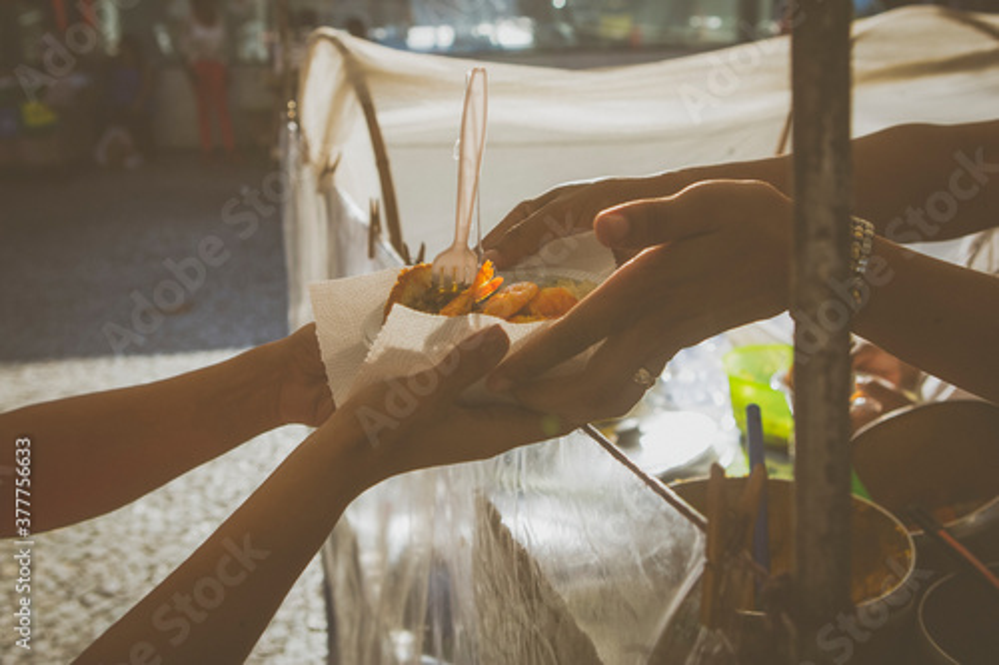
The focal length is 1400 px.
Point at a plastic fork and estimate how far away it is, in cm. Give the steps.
Location: (466, 186)
Opposite edges: (452, 284), (480, 68)
Span in pixels = √((480 − 452)² + (284 − 68)²) = 218 px
Actual span ≈ 11.9 cm
Depth = focal length × actual span / span in pixels = 1400 × 11.9 / 218 = 76.4 cm
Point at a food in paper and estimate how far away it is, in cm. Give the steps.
Location: (486, 296)
Opposite edges: (390, 292), (590, 290)
Span in pixels = √((590 − 390)² + (292 − 290)²) = 200 px
Actual span ≈ 11.0 cm
Depth = focal length × actual span / span in pixels = 1400 × 11.0 / 200 = 77.0 cm
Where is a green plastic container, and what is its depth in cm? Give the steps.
Location: (762, 388)
Opposite edges: (750, 346), (776, 446)
Span in pixels = √((776 − 750)² + (446 − 346)²) = 103 px
Actual span ≈ 8.0 cm
Depth = focal length × actual span / span in pixels = 1400 × 8.0 / 103 = 108.7 cm
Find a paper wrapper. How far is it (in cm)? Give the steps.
Location: (426, 332)
Opposite edges: (322, 348), (614, 264)
Span in pixels = √((614 − 322)² + (348 − 264)²) = 304 px
Actual span ≈ 16.9 cm
Depth = focal length × actual span / span in pixels = 1400 × 16.9 / 304 = 77.8 cm
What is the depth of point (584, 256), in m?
0.823
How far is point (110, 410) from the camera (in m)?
0.868
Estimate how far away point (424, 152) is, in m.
1.489
